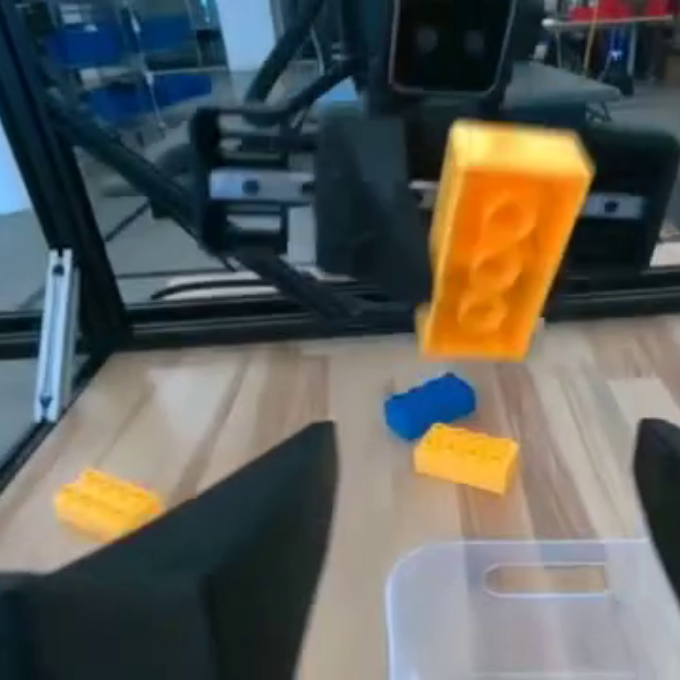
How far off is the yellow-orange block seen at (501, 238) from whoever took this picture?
6.0 inches
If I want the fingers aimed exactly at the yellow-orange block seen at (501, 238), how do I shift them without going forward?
right by 0.3 inches and up by 1.0 inches
